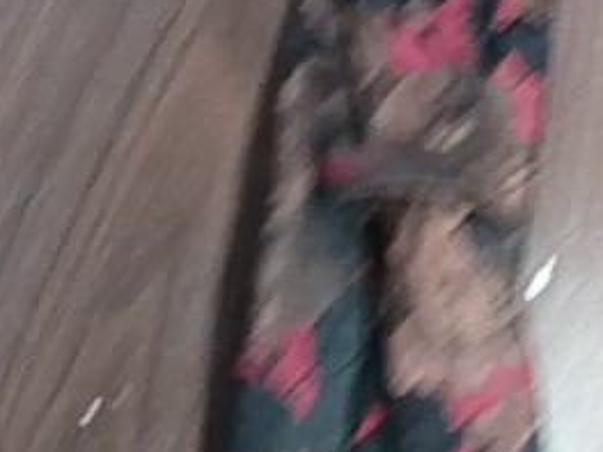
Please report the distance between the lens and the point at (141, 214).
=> 178 mm
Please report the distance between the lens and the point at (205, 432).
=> 166 mm
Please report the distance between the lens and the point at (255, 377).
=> 169 mm
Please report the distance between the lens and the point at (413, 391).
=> 165 mm
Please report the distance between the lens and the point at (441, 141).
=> 185 mm
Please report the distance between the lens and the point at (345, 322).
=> 172 mm
